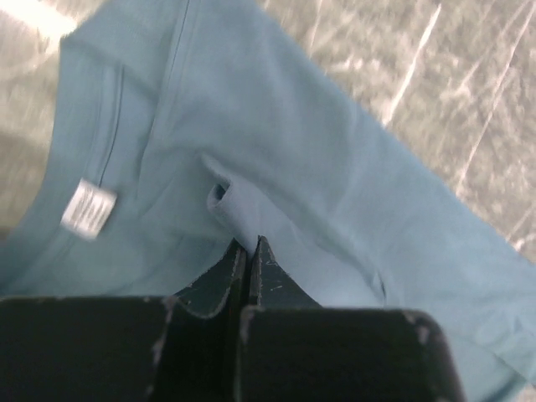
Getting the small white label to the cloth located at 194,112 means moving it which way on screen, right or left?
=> right
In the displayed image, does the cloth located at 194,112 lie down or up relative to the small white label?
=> up
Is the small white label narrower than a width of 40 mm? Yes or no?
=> yes
